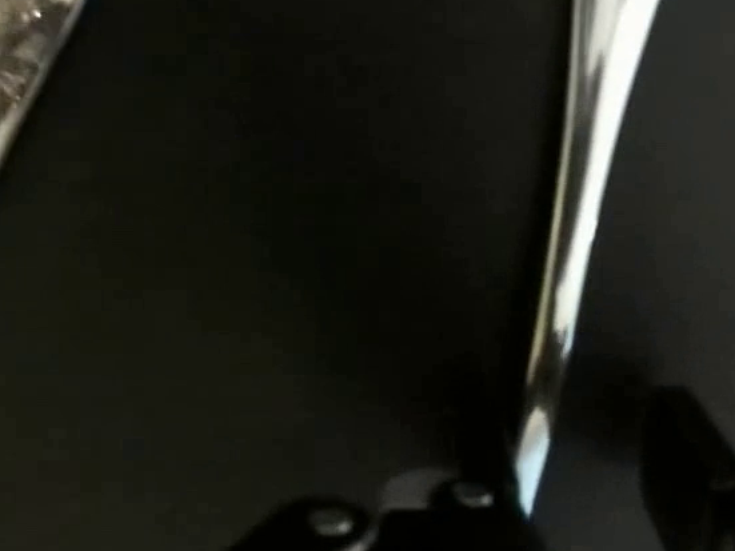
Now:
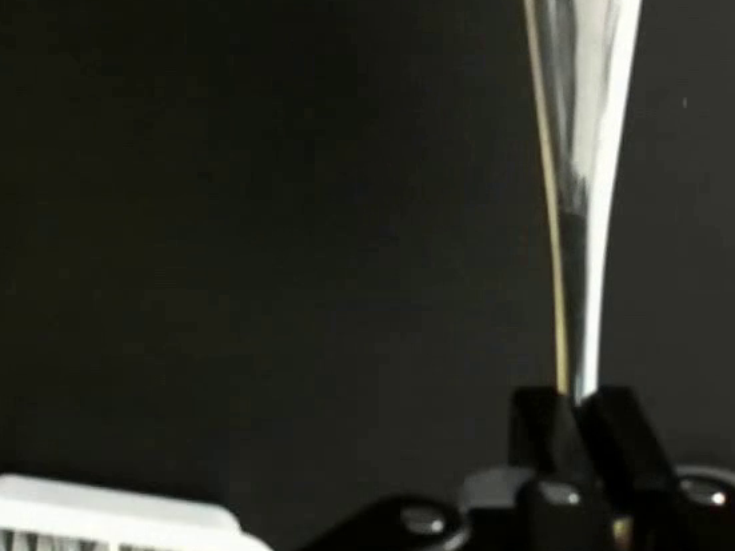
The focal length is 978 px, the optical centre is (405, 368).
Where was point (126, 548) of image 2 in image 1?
out of view
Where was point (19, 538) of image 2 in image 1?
out of view
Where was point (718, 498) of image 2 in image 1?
on the gripper
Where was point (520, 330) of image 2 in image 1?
out of view
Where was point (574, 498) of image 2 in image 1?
on the gripper
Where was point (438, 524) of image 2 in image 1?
on the gripper
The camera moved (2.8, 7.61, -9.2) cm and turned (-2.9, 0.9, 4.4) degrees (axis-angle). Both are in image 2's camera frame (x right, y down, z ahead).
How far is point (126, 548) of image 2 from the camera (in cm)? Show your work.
Same point in image 1: out of view, so can't triangulate
Depth by eye ≈ 29.7 cm
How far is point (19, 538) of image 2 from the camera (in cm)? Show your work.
Same point in image 1: out of view, so can't triangulate
Depth by eye ≈ 29.1 cm
